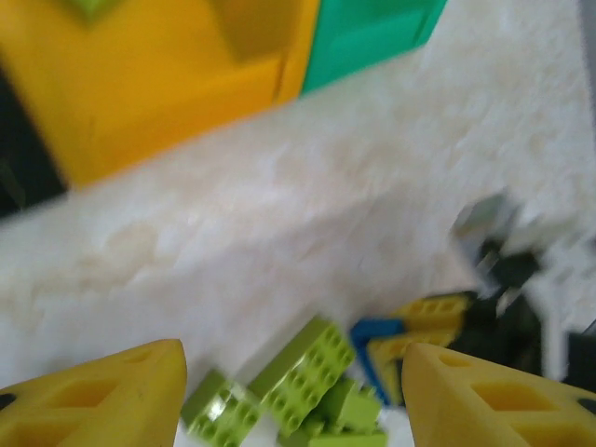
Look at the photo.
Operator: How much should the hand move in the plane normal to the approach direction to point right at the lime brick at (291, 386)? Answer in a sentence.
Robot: The gripper should go 2 mm left and 102 mm down.
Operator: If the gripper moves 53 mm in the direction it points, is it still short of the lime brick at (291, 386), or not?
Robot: Yes.
